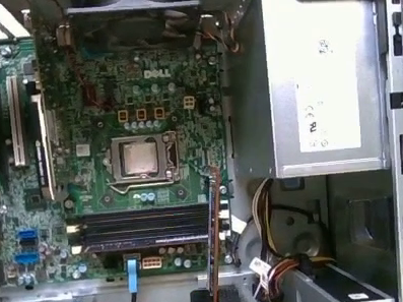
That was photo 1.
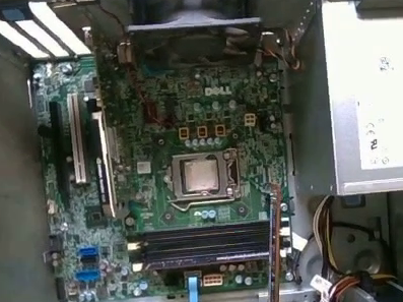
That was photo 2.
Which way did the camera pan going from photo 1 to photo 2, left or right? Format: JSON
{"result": "left"}
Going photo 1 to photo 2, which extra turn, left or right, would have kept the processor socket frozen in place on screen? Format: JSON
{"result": "right"}
